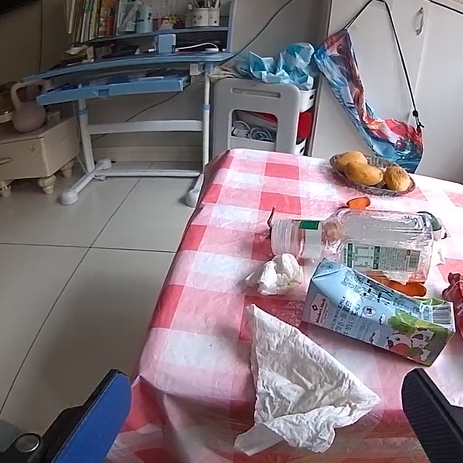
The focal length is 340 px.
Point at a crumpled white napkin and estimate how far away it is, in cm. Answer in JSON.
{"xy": [300, 388], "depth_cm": 22.1}
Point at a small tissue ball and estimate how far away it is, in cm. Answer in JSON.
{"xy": [275, 273], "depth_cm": 30.4}
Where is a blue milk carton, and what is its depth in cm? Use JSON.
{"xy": [377, 314], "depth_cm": 24.5}
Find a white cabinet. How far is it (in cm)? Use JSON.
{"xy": [459, 64], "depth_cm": 102.6}
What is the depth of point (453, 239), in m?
0.425
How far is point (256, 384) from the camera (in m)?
0.225
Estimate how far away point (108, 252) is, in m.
1.006
